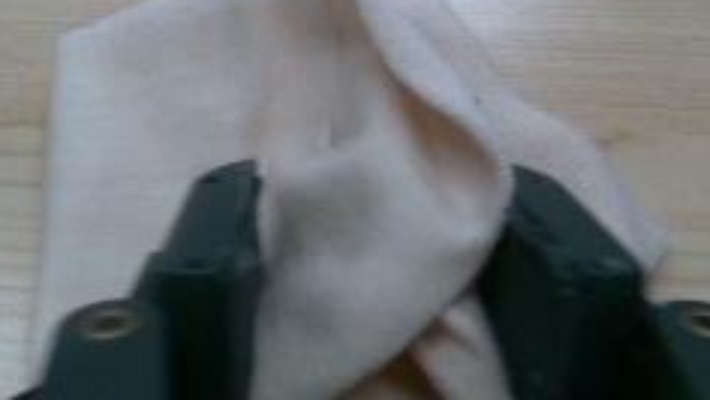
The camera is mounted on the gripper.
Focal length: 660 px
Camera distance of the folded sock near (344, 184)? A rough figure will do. Around 8 cm.
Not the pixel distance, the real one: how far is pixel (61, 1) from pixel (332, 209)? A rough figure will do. Around 10 cm.
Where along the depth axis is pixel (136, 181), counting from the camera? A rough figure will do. Around 9 cm.
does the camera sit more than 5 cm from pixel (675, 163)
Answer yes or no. Yes.
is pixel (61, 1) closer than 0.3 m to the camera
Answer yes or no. Yes.
